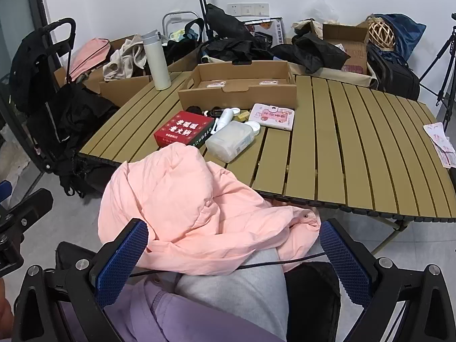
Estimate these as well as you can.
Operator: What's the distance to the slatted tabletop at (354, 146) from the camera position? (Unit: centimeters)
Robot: roughly 41.5 cm
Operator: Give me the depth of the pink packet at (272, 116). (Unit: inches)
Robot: roughly 19.1 in
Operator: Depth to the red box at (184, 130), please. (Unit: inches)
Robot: roughly 18.0 in
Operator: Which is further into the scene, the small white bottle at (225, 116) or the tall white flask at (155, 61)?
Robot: the tall white flask
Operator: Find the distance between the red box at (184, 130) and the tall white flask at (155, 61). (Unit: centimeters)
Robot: roughly 35.5 cm
